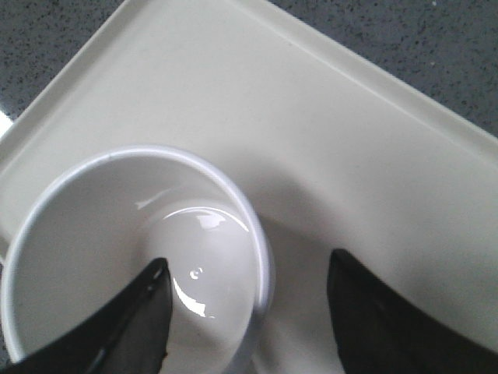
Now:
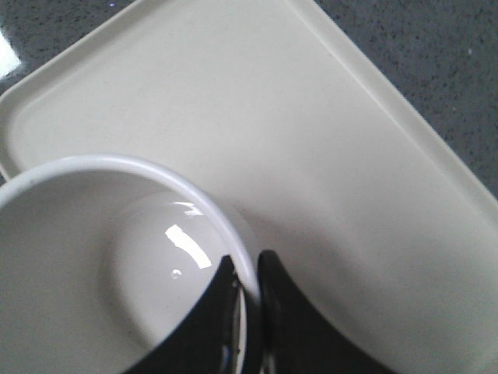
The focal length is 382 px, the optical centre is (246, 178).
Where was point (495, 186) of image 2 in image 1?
out of view
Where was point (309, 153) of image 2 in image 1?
[294, 147]
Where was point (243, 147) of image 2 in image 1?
[226, 159]
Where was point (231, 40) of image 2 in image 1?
[190, 58]
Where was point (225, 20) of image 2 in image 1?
[180, 41]
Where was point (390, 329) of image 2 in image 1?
hidden
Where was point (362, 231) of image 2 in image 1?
[370, 213]
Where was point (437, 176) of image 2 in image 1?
[434, 136]
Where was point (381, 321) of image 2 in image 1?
hidden
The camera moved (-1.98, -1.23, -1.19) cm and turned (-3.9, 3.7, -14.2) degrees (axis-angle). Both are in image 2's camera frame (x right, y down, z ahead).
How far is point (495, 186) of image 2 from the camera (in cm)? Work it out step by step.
In image 1: out of view, so can't triangulate
Depth by eye ≈ 23.2 cm
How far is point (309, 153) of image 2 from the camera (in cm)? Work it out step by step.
In image 1: (294, 147)
Lens distortion: small
With the camera's turn undone = (294, 147) rotated by (3.9, -3.7, 14.2) degrees = (279, 131)
Shift in x = 279 - 309 = -30 px
Pixels from centre = 279 - 246 = 33 px
Depth = (focal length × move right - pixels from centre × move ahead) / shift = (382 × (-1.98) - 33 × (-1.19)) / (-30) = (-756.36 - (-39.27)) / (-30) = -717.09 / (-30) = 23.9 cm
